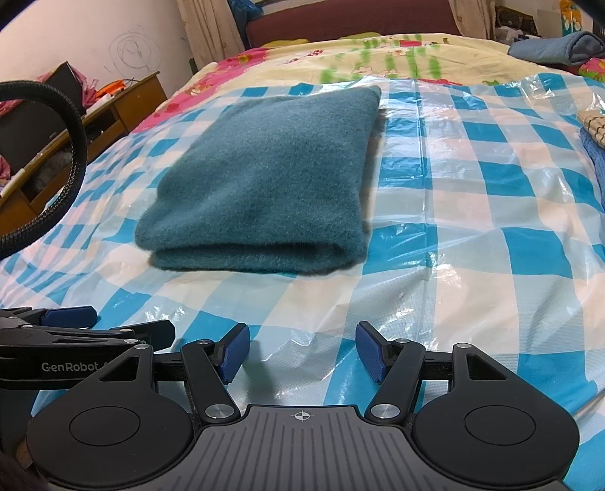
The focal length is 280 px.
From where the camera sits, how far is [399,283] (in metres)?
0.171

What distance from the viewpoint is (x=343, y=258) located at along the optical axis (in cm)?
20.5

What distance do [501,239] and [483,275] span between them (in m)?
0.040

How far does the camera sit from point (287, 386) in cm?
15.1

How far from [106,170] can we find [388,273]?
725 mm

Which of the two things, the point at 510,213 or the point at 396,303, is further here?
the point at 510,213

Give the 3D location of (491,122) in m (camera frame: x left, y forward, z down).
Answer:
(-0.264, 0.296, -0.197)

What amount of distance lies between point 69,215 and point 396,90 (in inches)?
27.88

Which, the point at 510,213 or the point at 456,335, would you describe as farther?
the point at 510,213

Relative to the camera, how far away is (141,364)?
0.070 m

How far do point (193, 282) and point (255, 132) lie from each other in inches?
6.14

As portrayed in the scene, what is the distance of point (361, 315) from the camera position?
0.164 meters

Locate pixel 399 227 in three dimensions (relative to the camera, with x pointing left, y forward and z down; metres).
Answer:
(-0.077, 0.217, -0.028)

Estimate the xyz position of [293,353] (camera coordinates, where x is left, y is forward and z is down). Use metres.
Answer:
(0.006, 0.161, 0.054)

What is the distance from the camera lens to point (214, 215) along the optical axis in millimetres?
221

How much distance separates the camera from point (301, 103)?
277 mm

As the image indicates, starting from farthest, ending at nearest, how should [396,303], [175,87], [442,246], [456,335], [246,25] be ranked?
[175,87]
[246,25]
[442,246]
[396,303]
[456,335]

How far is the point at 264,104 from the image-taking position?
0.334 m

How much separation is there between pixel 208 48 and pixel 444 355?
2.533 metres

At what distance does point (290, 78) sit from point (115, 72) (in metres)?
1.706

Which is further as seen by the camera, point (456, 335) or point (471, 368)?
point (456, 335)

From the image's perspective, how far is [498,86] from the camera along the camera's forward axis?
37.4cm

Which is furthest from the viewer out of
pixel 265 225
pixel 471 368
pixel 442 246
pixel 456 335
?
pixel 265 225
